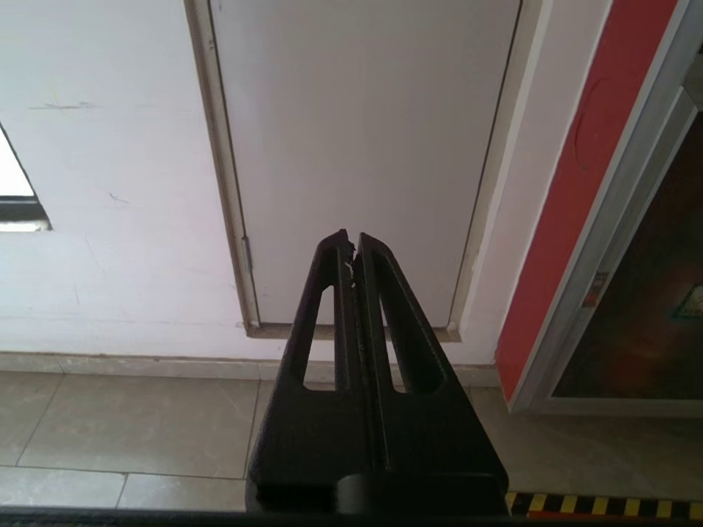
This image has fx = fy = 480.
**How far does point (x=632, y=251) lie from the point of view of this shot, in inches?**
Approximately 33.3 inches.

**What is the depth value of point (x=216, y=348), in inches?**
I'd estimate 52.9 inches.

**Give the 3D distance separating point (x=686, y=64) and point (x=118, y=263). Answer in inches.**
Approximately 44.5 inches.

